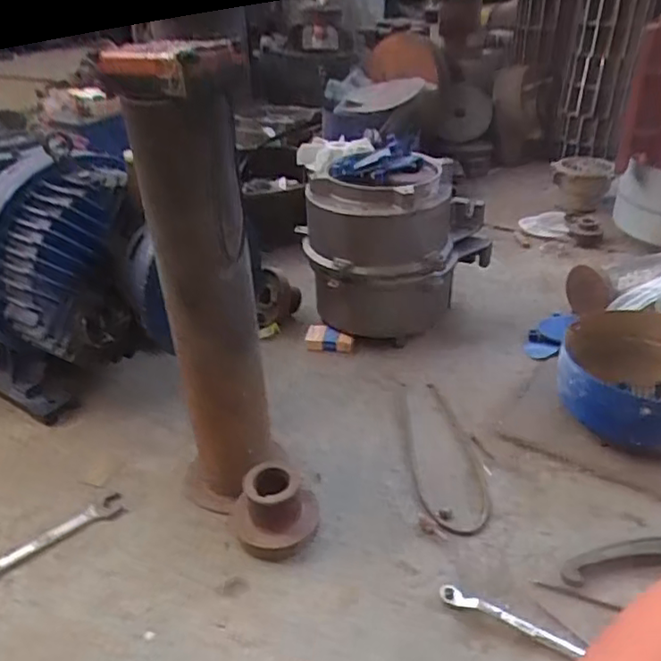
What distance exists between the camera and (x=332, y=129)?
173.1 centimetres

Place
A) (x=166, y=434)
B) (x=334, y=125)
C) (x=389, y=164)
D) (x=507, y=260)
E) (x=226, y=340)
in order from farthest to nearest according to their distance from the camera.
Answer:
(x=334, y=125), (x=507, y=260), (x=389, y=164), (x=166, y=434), (x=226, y=340)

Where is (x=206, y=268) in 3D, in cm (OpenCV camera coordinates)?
(-14.0, -7.0, 70.3)

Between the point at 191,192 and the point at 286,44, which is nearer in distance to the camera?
the point at 191,192

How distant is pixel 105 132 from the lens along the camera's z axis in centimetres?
107.8

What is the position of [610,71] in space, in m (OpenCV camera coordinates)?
(0.889, -0.821, 1.972)

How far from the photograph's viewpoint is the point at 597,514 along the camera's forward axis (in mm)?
883

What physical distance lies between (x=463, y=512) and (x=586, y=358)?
38.2 cm

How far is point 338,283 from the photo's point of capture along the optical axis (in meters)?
1.18

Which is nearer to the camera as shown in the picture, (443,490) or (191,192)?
(191,192)

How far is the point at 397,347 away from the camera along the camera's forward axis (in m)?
1.24

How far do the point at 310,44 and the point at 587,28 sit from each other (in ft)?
3.67

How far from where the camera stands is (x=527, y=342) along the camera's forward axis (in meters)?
1.23

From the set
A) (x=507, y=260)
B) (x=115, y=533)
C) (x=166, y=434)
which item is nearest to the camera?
(x=115, y=533)

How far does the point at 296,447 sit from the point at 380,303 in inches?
13.40

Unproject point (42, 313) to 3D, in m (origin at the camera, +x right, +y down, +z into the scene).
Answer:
(-0.423, -0.024, 0.912)

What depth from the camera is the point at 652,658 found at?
347mm

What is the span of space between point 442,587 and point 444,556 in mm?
55

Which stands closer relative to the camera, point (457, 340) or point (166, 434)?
point (166, 434)

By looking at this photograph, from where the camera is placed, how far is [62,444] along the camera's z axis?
1008 millimetres

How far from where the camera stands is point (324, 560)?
81.5cm

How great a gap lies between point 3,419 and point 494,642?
849mm

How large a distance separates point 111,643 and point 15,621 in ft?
0.43
